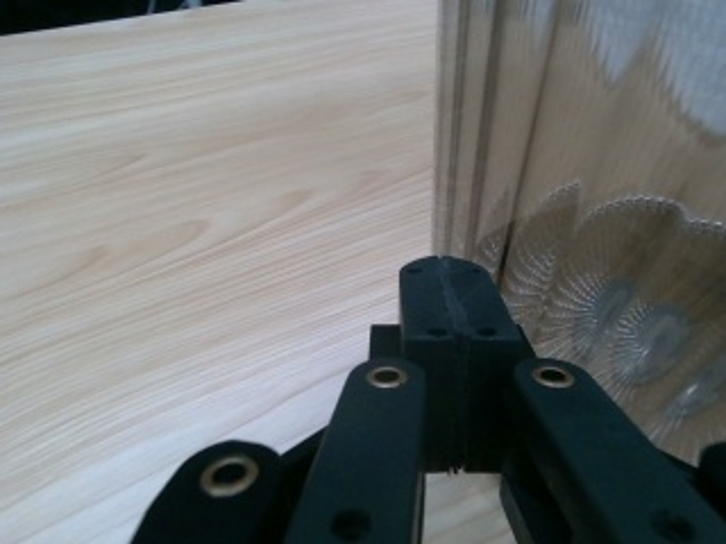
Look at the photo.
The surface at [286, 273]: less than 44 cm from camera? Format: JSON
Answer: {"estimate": true}
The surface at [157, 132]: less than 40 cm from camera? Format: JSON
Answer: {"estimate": true}
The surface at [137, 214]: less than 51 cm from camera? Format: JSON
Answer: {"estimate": true}
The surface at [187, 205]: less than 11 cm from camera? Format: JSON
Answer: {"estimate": false}
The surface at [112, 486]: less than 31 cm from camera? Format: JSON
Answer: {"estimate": true}
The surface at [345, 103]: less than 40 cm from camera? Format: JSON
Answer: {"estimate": true}
